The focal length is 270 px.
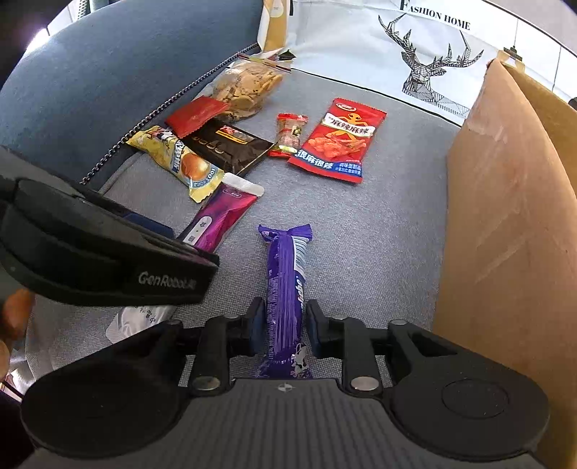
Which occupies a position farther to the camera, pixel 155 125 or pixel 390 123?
pixel 390 123

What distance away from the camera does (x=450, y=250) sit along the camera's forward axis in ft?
0.584

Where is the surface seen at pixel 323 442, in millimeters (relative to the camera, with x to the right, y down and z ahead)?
(7, 37, 39)

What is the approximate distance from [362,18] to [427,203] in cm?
35.5

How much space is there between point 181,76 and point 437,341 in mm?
323

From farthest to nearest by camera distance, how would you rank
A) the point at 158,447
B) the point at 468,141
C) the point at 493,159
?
the point at 468,141 > the point at 493,159 > the point at 158,447

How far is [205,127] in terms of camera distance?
241 millimetres

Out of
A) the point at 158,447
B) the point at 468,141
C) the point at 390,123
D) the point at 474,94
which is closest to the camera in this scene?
the point at 158,447

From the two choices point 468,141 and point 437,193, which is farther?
point 437,193

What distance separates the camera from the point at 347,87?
0.319 meters

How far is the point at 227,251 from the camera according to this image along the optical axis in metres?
0.197

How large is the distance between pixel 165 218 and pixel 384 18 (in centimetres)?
44.8

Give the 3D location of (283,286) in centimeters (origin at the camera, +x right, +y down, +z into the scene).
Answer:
(0.0, 2.3, 13.5)

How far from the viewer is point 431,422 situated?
0.039 m

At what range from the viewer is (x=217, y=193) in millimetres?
204

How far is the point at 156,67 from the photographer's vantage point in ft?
0.706

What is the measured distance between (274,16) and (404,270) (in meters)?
0.392

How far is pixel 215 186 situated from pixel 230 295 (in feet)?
0.286

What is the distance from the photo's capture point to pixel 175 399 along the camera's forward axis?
4.9 centimetres

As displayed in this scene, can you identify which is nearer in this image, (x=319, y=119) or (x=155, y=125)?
(x=155, y=125)

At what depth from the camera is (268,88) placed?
24.1 cm

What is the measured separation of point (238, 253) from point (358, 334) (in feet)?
0.421

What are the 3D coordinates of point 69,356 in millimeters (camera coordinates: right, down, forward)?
(-172, 93, 151)
